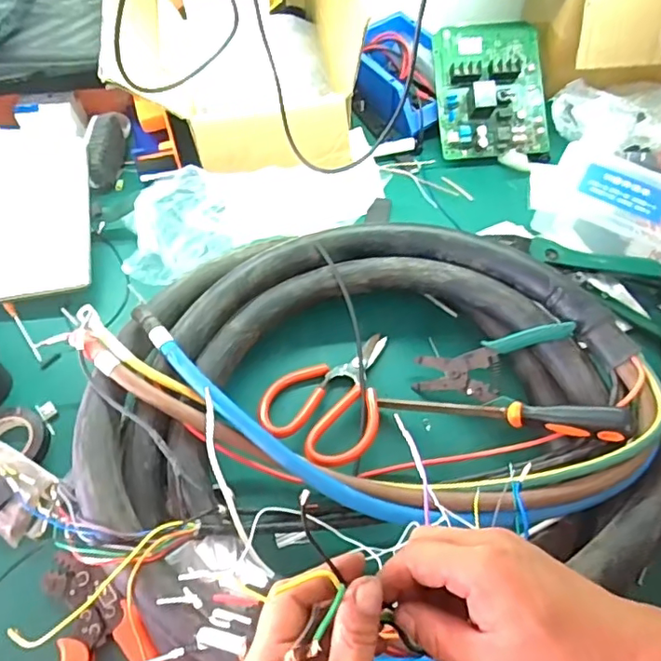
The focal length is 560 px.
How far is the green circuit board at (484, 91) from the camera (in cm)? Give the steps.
Edges: (496, 23), (497, 158)
Real size across the view ≈ 19.0 cm
Size in pixels = √((497 − 496)² + (158 − 23)²) = 135 px
Distance = focal length × real size ÷ size in pixels = 560 × 19.0 ÷ 135 = 78.8 cm
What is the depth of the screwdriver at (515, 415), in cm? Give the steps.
Edges: (380, 407), (635, 423)
Real size across the view ≈ 24.7 cm
Size in pixels = √((635 − 380)² + (423 − 407)²) = 256 px
Distance = focal length × real size ÷ size in pixels = 560 × 24.7 ÷ 256 = 54.0 cm
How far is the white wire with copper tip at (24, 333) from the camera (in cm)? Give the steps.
Edges: (4, 302), (43, 362)
Real size across the view ≈ 8.4 cm
Size in pixels = √((43 − 4)² + (362 − 302)²) = 72 px
Distance = focal length × real size ÷ size in pixels = 560 × 8.4 ÷ 72 = 65.3 cm
